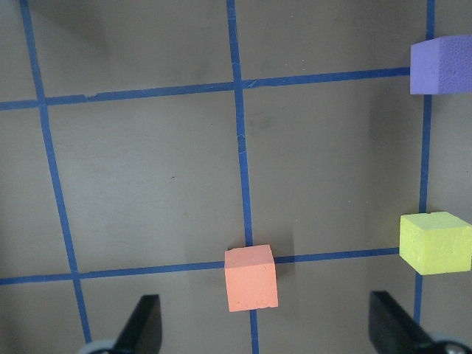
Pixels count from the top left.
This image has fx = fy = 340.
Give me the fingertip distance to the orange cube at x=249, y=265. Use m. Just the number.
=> 0.257
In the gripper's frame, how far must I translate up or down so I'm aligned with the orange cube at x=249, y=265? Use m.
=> down: 0.077
